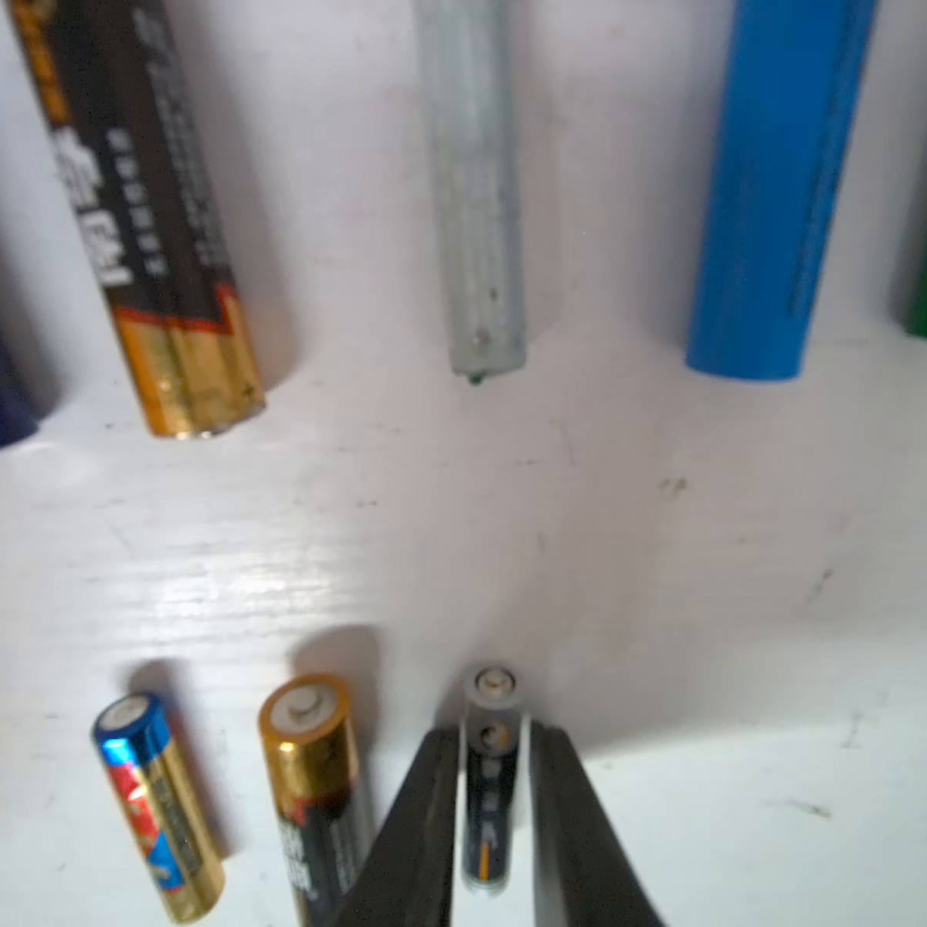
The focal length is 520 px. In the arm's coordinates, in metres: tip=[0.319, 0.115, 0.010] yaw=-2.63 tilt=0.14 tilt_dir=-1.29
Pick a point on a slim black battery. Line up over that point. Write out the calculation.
Slim black battery: at (491, 804)
Spot straight below the gripper: (489, 756)
Offset right in the image ≈ 0.000 m
Offset up in the image ≈ -0.001 m
Image right, in the arm's axes = (cos(yaw), sin(yaw)) = (cos(-2.63), sin(-2.63)) = (-0.872, -0.490)
Image up, in the arm's axes = (-sin(yaw), cos(yaw)) = (0.490, -0.872)
Move = offset right * image right + offset up * image up = 0.000 * (-0.872, -0.490) + (-0.001) * (0.490, -0.872) = (0.000, 0.001) m
Goal = tip + move = (0.319, 0.115) + (0.000, 0.001) = (0.319, 0.116) m
Length of the move = sqrt(0.000^2 + 0.001^2) = 0.001 m
Lined up to begin with (within 0.02 m)? 0.001 < 0.02, so yes
